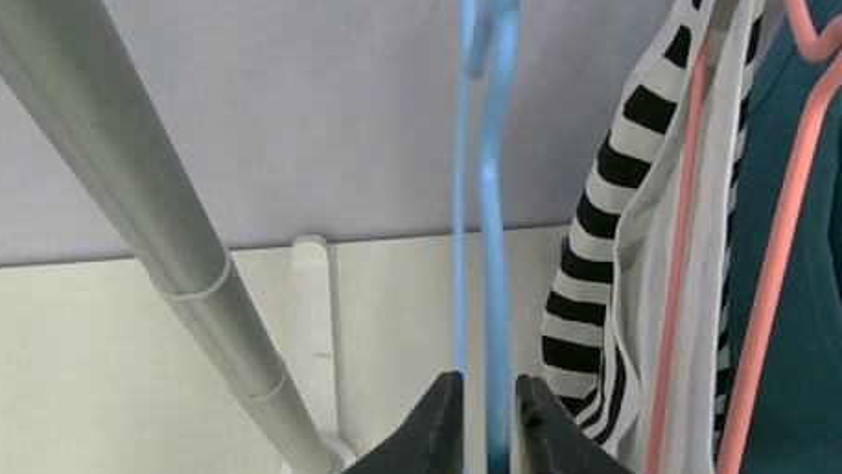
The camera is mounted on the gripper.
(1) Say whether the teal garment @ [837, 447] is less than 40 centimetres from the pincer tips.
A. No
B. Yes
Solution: B. Yes
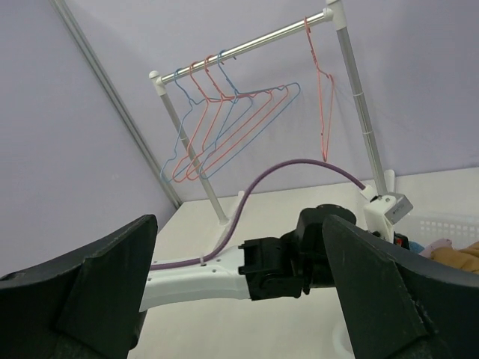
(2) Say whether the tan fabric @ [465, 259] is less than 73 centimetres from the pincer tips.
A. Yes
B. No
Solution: A. Yes
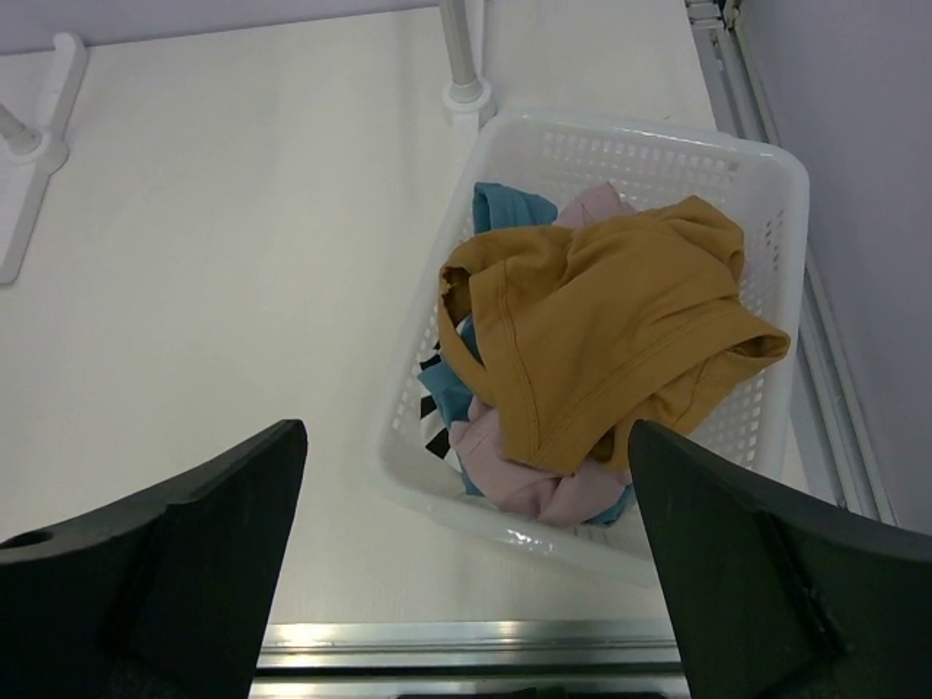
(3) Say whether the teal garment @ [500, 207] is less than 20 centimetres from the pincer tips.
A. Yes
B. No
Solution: B. No
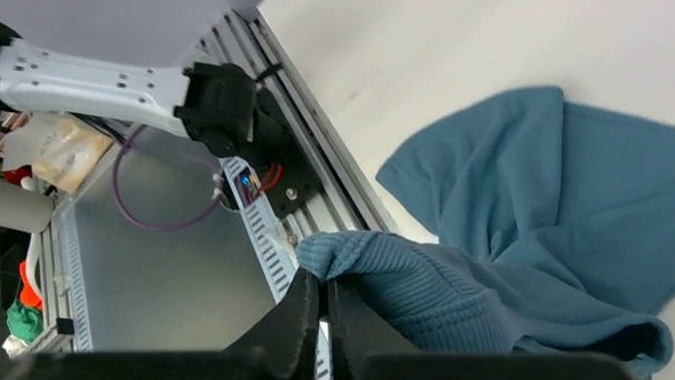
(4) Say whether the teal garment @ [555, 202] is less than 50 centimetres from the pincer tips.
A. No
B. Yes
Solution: B. Yes
